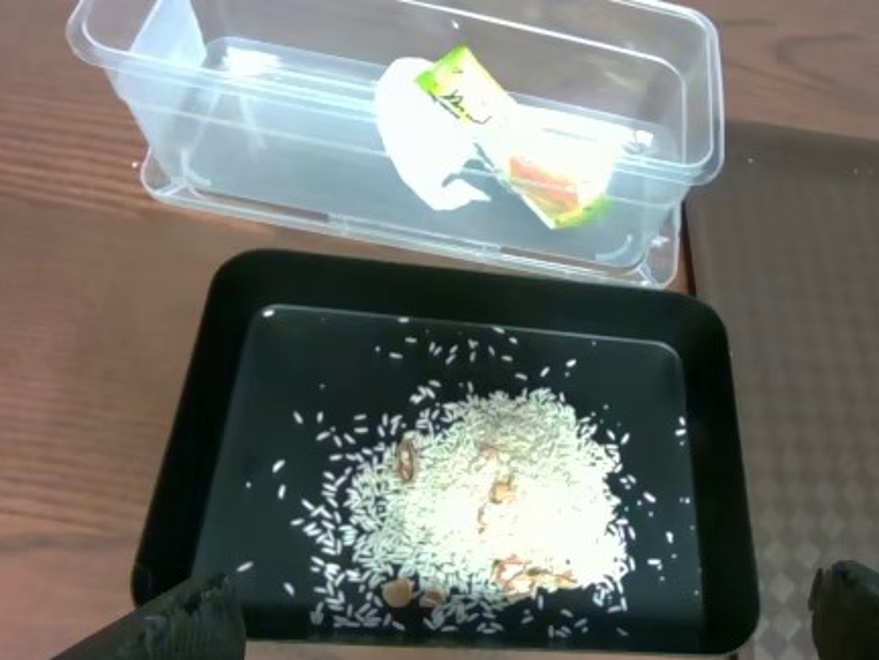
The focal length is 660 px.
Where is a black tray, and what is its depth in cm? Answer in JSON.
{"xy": [306, 314], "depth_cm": 36.8}
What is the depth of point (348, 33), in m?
0.416
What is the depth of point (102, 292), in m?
0.358
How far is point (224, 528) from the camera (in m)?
0.313
